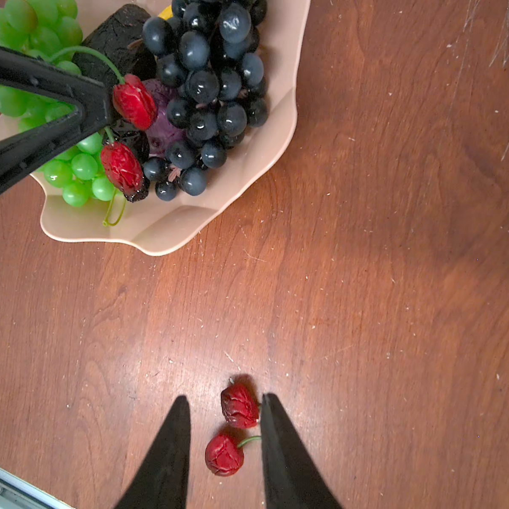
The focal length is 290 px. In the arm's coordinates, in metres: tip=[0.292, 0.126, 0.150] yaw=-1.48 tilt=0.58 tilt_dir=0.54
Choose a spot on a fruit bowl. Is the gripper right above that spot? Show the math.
Fruit bowl: pixel (158, 225)
Where the gripper would land: (272, 322)
Offset right in the picture ≈ -0.078 m
Offset up in the picture ≈ 0.072 m
Picture right, in the arm's axes = (cos(yaw), sin(yaw)) = (cos(-1.48), sin(-1.48)) = (0.091, -0.996)
Picture up, in the arm's axes = (-sin(yaw), cos(yaw)) = (0.996, 0.091)
Move = offset right × picture right + offset up × picture up = -0.078 × (0.091, -0.996) + 0.072 × (0.996, 0.091) = (0.065, 0.084) m
Goal = tip + move = (0.292, 0.126) + (0.065, 0.084) = (0.357, 0.210) m
Distance to move = √(0.065² + 0.084²) = 0.106 m
Lined up (within 0.02 m)? 0.106 ≥ 0.02, so no
